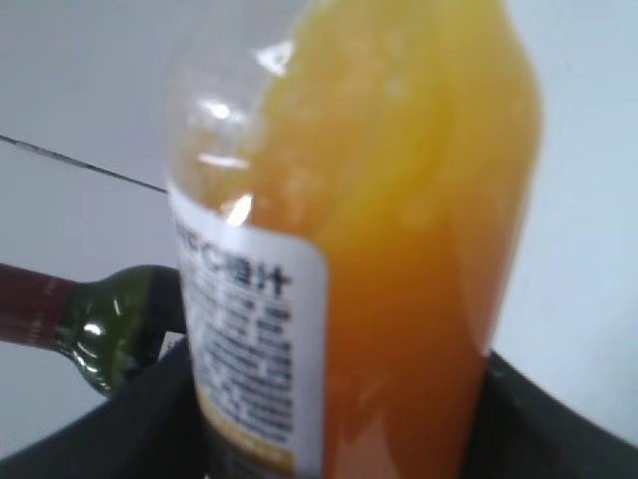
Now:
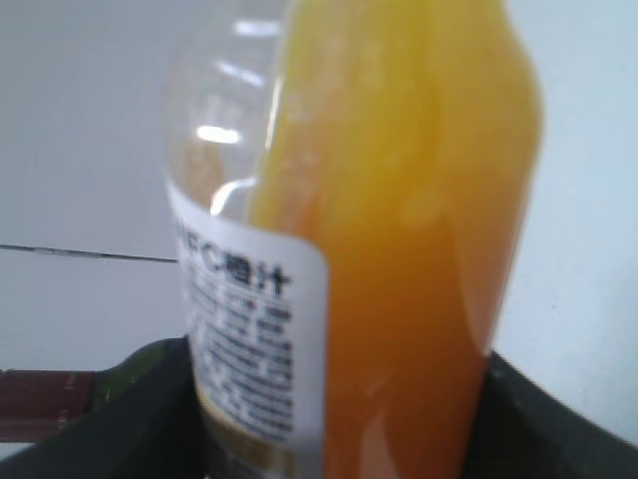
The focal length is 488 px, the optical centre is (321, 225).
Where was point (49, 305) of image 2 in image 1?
[23, 206]
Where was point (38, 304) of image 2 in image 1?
[12, 202]
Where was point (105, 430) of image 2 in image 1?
on the gripper
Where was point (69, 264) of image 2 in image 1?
[53, 169]
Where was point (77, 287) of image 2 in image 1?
[56, 194]
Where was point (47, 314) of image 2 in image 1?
[20, 215]
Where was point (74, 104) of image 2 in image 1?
[93, 1]
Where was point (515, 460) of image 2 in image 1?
on the gripper
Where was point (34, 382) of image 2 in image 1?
[12, 280]
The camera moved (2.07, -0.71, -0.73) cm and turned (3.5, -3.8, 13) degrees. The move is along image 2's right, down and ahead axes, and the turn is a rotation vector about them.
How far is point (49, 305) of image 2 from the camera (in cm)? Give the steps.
Match in image 1: (23, 206)
Lens distortion: small
Corrected for the turn = (23, 206) rotated by (-3.5, 3.8, -13) degrees = (71, 297)
Parallax in x = 71 - 49 = 22 px
Pixels from centre = 71 - 321 = -250 px
Depth = (focal length · move right - pixels from centre · move ahead) / parallax = (488 · 2.07 - (-250) · (-0.73)) / 22 = (1010.16 - 182.5) / 22 = 827.66 / 22 = 37.6 cm
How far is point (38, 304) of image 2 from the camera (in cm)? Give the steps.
Match in image 1: (12, 202)
Lens distortion: small
Corrected for the turn = (12, 202) rotated by (-3.5, 3.8, -13) degrees = (60, 296)
Parallax in x = 60 - 38 = 22 px
Pixels from centre = 60 - 321 = -261 px
Depth = (focal length · move right - pixels from centre · move ahead) / parallax = (488 · 2.07 - (-261) · (-0.73)) / 22 = (1010.16 - 190.53) / 22 = 819.63 / 22 = 37.3 cm
